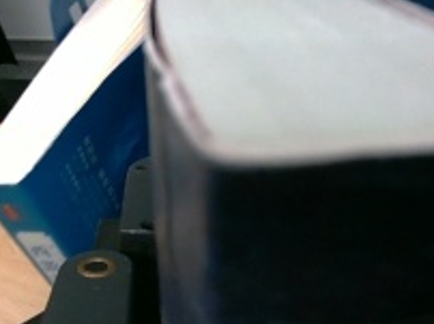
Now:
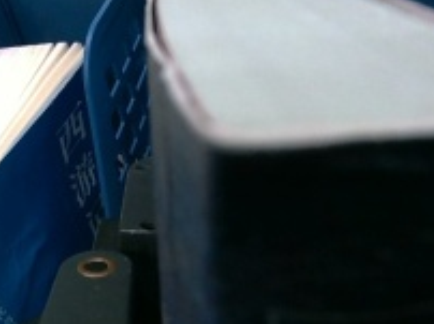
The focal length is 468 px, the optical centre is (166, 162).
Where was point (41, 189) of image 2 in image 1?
[141, 100]
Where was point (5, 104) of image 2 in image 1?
[119, 31]
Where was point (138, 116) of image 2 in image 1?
hidden
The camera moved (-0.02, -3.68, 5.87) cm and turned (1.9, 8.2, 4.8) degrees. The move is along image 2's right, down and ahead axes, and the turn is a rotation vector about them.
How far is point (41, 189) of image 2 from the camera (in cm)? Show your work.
In image 1: (141, 100)
Lens distortion: small
Without the rotation = (141, 100) rotated by (-1.9, -8.2, -4.8) degrees = (69, 120)
Shift in y = 120 - 189 = -69 px
Pixels from centre = 120 - 162 = -42 px
Depth = (focal length · move down - pixels from centre · move ahead) / shift = (468 · (-3.68) - (-42) · 5.87) / (-69) = (-1722.24 - (-246.54)) / (-69) = -1475.7 / (-69) = 21.4 cm
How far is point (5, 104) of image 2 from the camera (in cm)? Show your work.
In image 1: (119, 31)
Lens distortion: small
Without the rotation = (119, 31) rotated by (-1.9, -8.2, -4.8) degrees = (40, 52)
Shift in y = 52 - 104 = -52 px
Pixels from centre = 52 - 162 = -110 px
Depth = (focal length · move down - pixels from centre · move ahead) / shift = (468 · (-3.68) - (-110) · 5.87) / (-52) = (-1722.24 - (-645.7)) / (-52) = -1076.54 / (-52) = 20.7 cm
